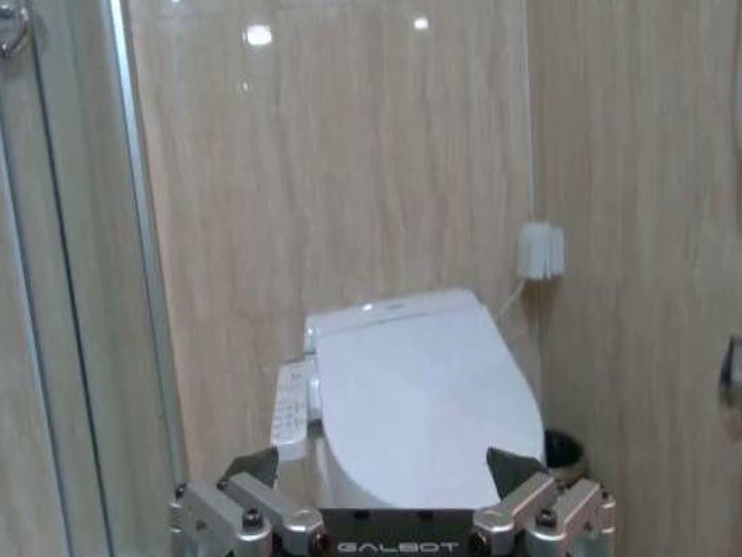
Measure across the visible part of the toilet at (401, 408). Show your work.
Actual span ≈ 36.2 cm
Edge pixels: (320, 422), (528, 388)
Span in pixels = √((528 − 320)² + (422 − 388)²) = 211 px
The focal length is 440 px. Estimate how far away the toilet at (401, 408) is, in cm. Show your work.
Distance = focal length × actual span / span in pixels = 440 × 36.2 / 211 = 75.5 cm
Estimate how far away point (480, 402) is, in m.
0.741
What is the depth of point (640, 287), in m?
0.902
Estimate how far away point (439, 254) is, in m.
1.277
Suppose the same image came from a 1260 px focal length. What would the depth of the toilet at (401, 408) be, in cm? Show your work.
Distance = focal length × actual span / span in pixels = 1260 × 36.2 / 211 = 216.2 cm
